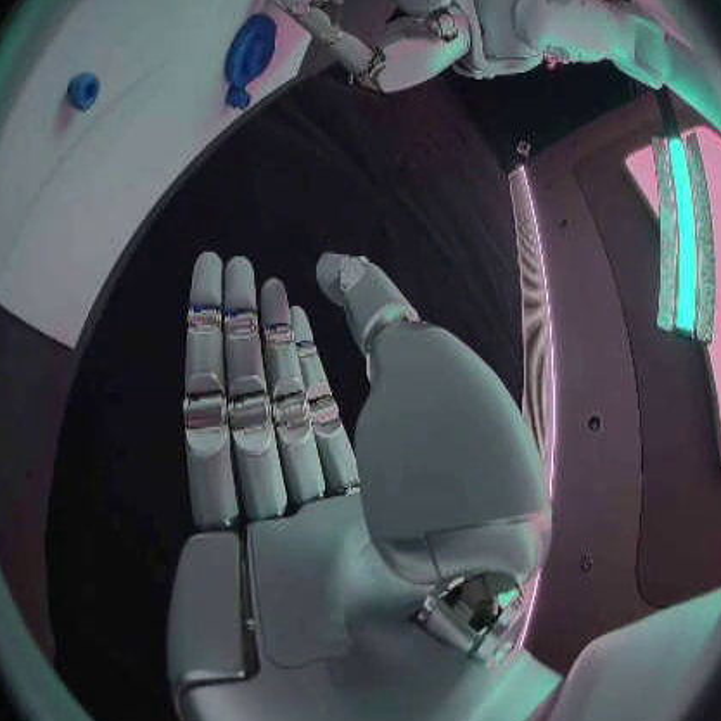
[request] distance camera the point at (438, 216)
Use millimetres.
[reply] 1045 mm
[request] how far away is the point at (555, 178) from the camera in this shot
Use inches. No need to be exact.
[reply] 61 in
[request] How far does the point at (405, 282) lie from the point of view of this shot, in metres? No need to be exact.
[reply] 0.85 m
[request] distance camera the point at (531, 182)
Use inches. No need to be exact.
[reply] 72 in
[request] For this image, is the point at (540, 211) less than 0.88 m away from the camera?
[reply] No
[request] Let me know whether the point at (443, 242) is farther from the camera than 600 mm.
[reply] Yes
